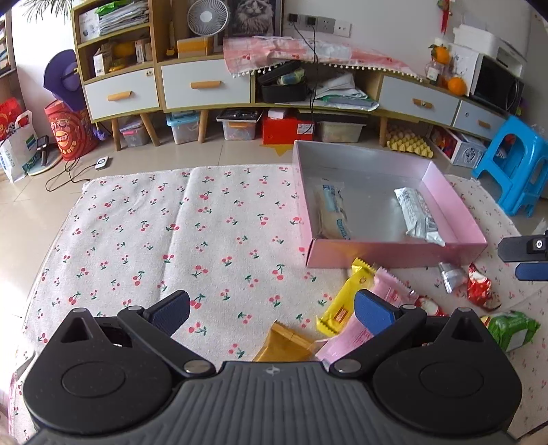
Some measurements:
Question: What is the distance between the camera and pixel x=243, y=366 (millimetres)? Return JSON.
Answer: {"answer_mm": 60}

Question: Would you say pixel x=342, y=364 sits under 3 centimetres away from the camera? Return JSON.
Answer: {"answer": false}

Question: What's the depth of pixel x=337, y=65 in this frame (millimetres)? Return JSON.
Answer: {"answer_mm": 820}

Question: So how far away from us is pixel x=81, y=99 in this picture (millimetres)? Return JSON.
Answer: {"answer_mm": 818}

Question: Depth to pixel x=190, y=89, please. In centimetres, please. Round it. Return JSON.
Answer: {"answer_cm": 86}

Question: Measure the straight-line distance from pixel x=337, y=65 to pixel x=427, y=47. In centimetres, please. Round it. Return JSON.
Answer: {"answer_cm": 65}

